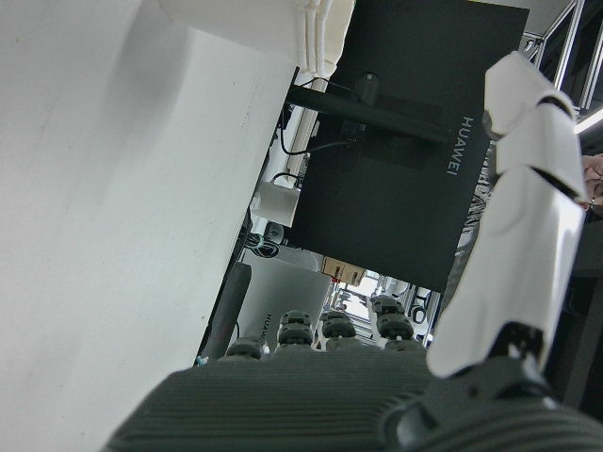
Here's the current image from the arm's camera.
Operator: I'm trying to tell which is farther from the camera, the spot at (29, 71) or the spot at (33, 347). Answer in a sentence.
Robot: Given the spot at (29, 71) and the spot at (33, 347), the farther one from the lens is the spot at (33, 347).
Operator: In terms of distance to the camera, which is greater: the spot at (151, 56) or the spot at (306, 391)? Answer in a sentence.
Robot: From the camera's viewpoint, the farther of the spot at (151, 56) and the spot at (306, 391) is the spot at (151, 56).
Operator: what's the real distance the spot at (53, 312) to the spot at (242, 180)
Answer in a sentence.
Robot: The spot at (53, 312) and the spot at (242, 180) sit about 32 centimetres from each other.
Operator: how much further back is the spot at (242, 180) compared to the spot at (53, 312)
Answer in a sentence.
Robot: Behind the spot at (53, 312), at a greater camera distance, sits the spot at (242, 180), by 28 centimetres.
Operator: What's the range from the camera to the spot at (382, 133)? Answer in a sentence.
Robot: The z-distance from the camera to the spot at (382, 133) is 81 centimetres.
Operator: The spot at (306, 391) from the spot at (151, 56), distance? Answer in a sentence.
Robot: The spot at (151, 56) lies at a distance from the spot at (306, 391) of about 28 centimetres.
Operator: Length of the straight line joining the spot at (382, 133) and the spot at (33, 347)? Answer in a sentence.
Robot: A string stretched from the spot at (382, 133) to the spot at (33, 347) would measure 67 centimetres.
